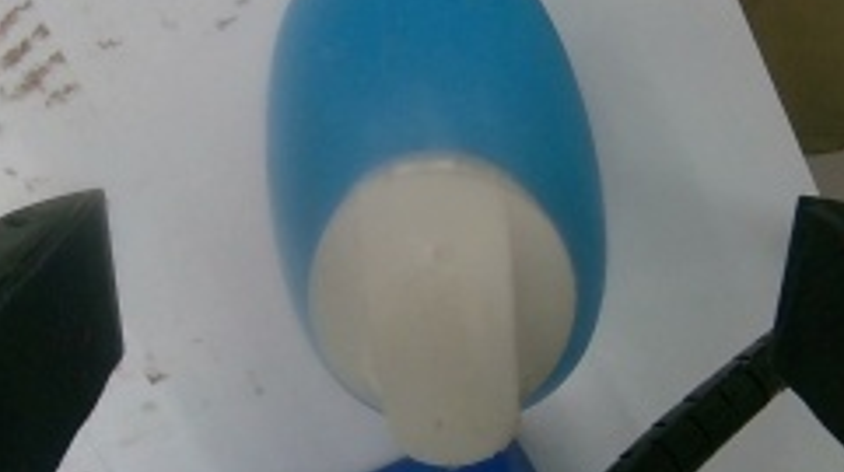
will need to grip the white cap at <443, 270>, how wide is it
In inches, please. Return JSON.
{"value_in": 1.3}
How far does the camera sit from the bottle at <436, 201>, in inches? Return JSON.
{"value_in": 3.7}
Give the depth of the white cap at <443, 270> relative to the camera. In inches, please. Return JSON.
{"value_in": 3.5}
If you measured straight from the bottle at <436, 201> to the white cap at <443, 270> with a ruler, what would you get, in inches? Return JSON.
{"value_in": 0.4}
